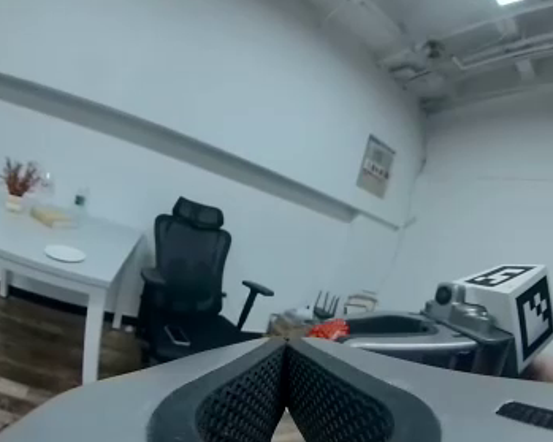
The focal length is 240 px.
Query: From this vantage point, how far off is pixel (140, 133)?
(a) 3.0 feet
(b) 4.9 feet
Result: b
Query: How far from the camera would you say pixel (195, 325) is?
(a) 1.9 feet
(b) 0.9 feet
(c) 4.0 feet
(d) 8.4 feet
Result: c
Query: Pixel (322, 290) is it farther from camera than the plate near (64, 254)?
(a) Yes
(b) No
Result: a
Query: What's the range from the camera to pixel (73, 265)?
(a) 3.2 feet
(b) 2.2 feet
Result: b
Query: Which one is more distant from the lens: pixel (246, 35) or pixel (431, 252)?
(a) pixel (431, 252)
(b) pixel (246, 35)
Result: a
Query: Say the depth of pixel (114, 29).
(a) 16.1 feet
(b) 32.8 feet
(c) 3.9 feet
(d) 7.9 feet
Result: c
